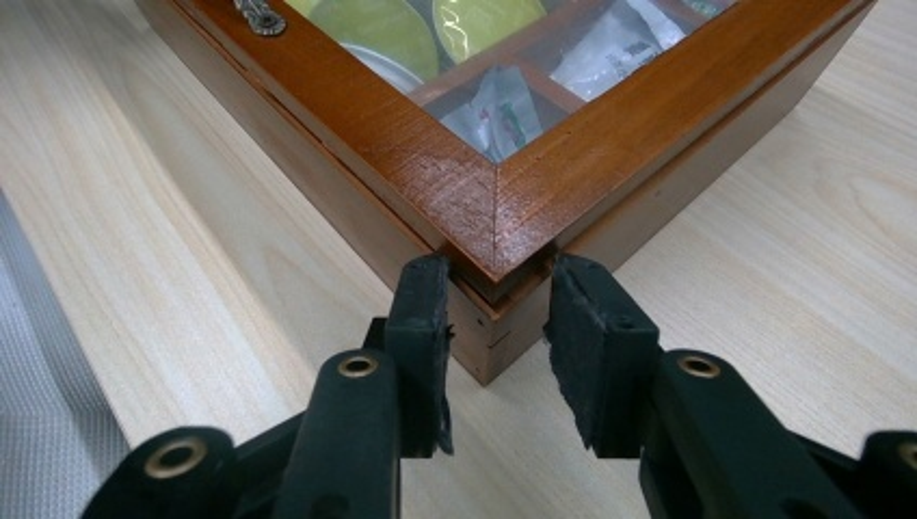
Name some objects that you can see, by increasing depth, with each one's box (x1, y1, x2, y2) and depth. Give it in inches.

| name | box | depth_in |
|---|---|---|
| brown wooden box | [136, 0, 874, 383] | 4.3 |
| clear plastic packet | [441, 67, 543, 162] | 5.3 |
| clear plastic packet | [551, 2, 662, 102] | 6.4 |

